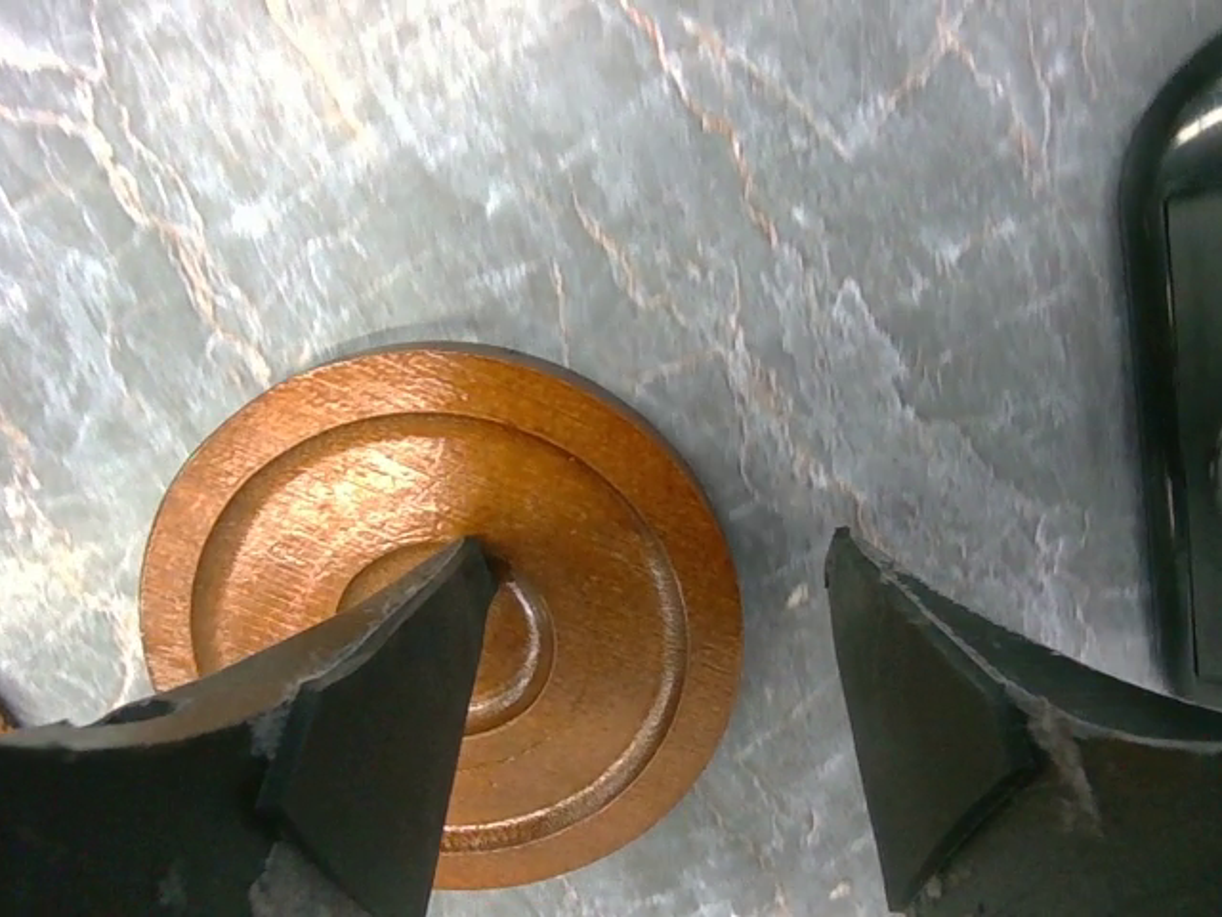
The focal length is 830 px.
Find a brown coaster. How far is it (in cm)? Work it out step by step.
Position in the image: (417, 447)
Edge pixels: (221, 427), (702, 767)
Span in the image = √((702 − 221)² + (767 − 427)²) = 589 px
Real span ≈ 11.1 cm
Distance from the camera = focal length × real span / span in the image = 830 × 11.1 / 589 = 15.6 cm
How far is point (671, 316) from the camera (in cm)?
14.6
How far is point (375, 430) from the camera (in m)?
0.146
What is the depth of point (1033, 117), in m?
0.139
